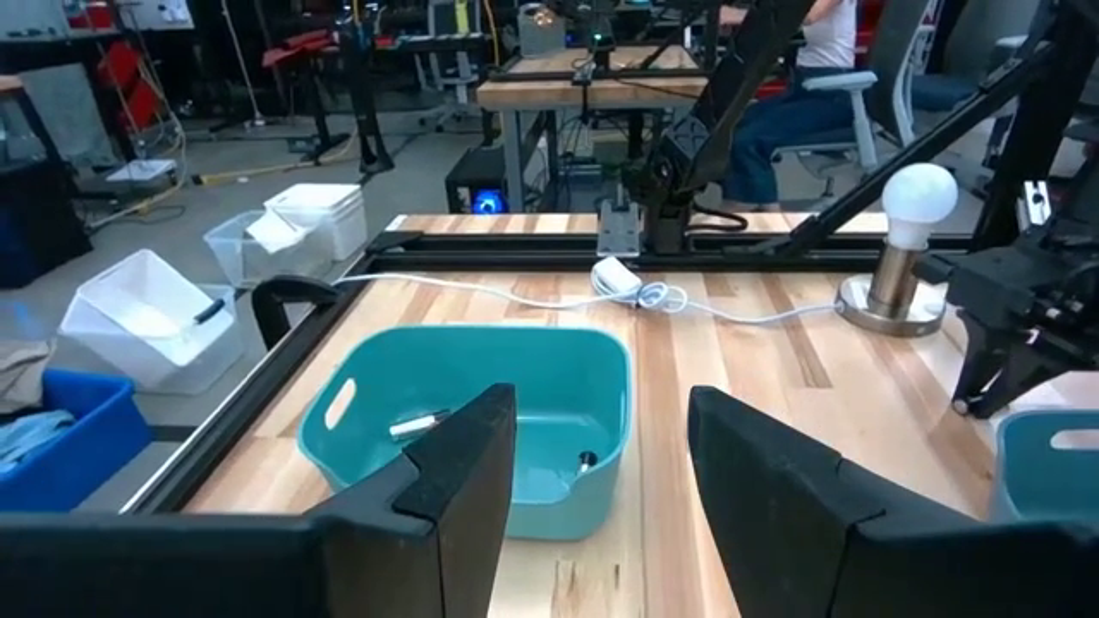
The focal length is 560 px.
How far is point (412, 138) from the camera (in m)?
4.275
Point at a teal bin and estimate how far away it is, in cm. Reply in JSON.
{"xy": [418, 369], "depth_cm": 44.4}
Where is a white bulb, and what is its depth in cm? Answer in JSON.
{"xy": [921, 187], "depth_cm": 47.8}
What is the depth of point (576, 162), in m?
3.033
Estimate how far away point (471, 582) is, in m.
0.073
